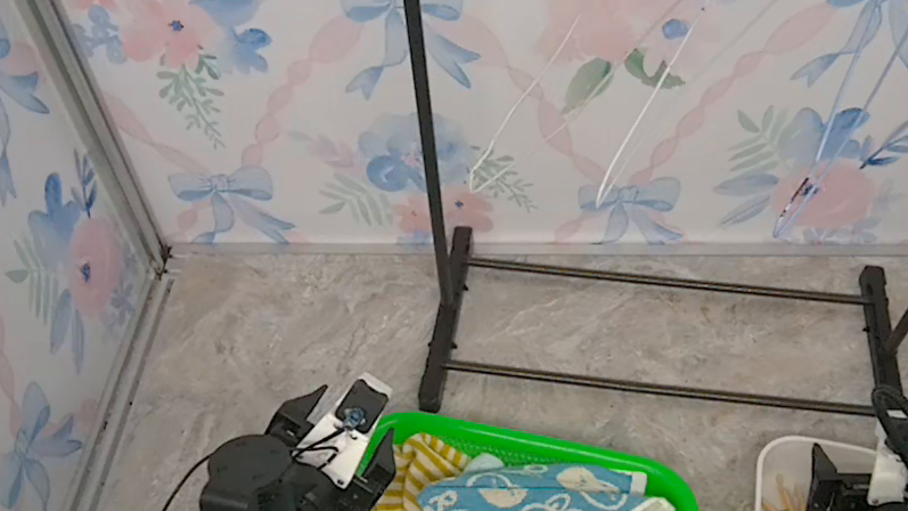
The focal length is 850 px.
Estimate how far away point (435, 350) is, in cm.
111.1
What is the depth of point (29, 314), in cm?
96.9
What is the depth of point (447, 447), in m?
0.93
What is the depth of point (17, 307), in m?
0.95
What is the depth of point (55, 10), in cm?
96.3
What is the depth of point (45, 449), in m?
0.99
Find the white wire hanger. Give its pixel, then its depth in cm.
(649, 204), 121.8 cm
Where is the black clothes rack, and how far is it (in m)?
(440, 370), 1.084 m
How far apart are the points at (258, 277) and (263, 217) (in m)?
0.09
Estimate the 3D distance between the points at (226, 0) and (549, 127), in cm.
41.8
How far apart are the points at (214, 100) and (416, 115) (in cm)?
34.0
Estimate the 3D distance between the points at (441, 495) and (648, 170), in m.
0.58
